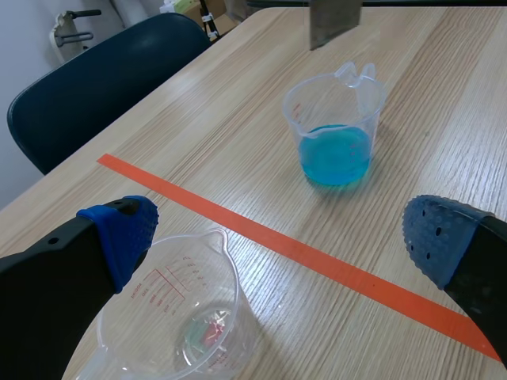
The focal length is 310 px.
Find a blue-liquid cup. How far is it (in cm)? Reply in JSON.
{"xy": [331, 110], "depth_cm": 34.5}
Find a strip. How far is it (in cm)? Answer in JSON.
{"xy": [417, 308], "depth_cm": 23.4}
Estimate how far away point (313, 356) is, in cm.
22.9
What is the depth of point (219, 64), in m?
0.581
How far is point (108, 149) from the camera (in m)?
0.479
